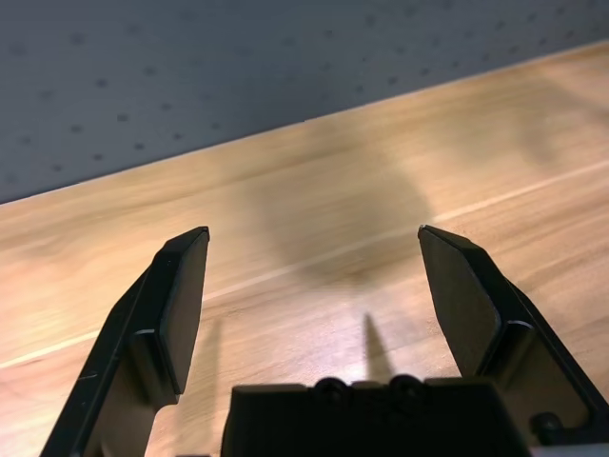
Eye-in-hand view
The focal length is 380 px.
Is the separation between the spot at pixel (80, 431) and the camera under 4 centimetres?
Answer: No.
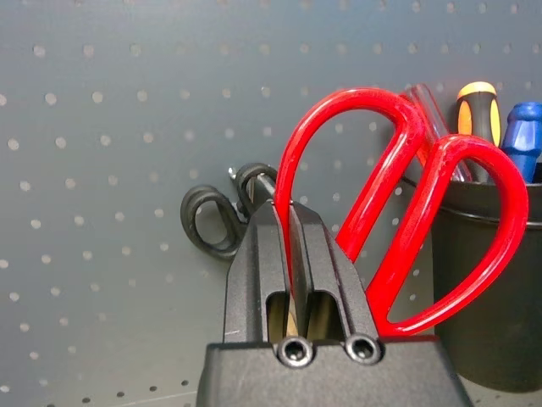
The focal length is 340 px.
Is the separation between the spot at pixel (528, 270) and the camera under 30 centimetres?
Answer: Yes.
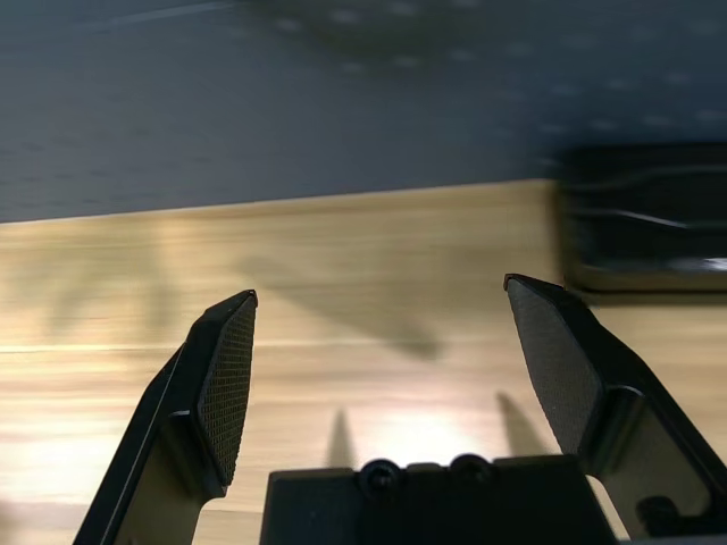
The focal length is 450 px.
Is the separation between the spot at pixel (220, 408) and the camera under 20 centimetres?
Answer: Yes.
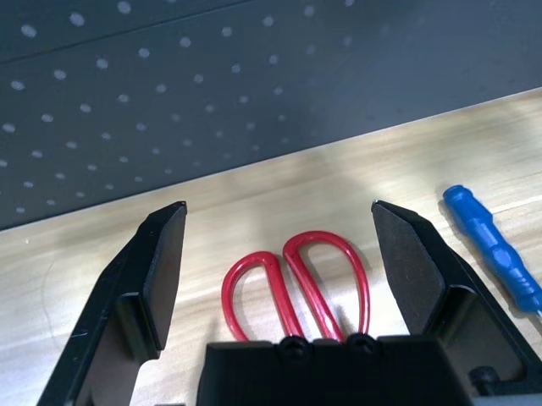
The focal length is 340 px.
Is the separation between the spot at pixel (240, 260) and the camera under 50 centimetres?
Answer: Yes.
